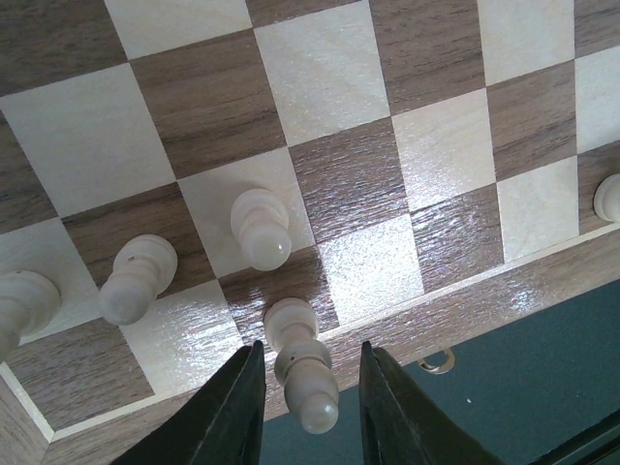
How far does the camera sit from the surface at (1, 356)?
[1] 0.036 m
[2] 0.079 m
2
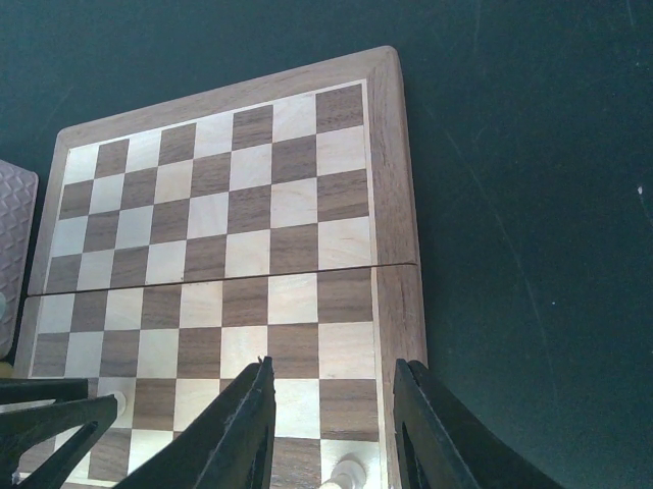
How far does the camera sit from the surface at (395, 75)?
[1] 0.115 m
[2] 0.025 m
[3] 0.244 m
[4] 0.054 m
3
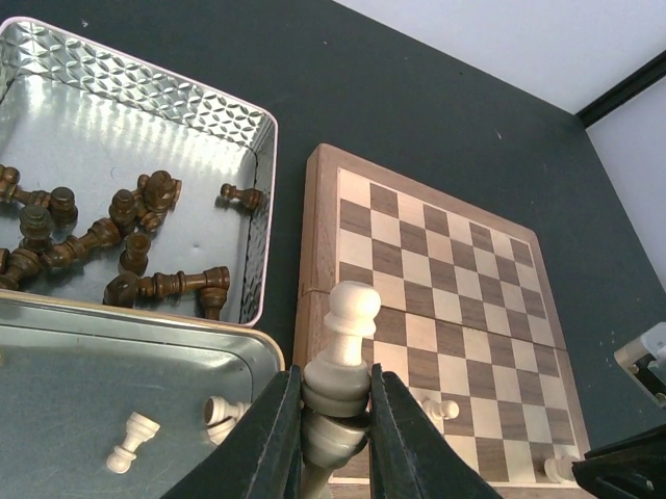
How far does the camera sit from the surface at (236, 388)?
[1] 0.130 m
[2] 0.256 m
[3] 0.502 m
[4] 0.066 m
2
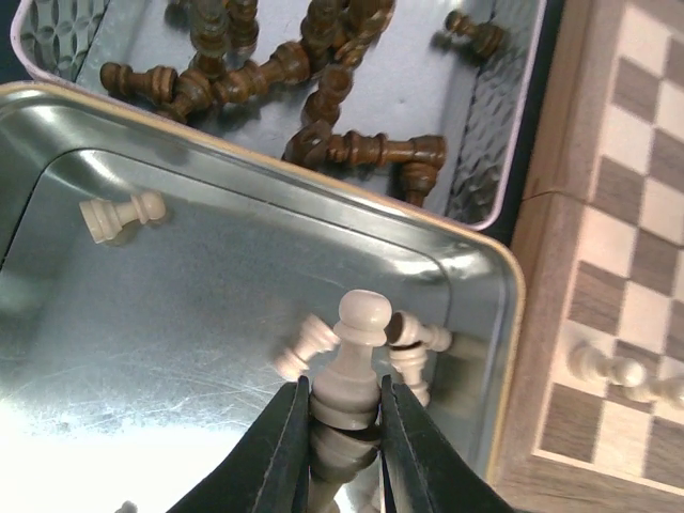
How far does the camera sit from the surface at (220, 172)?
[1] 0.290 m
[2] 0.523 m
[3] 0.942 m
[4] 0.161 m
4
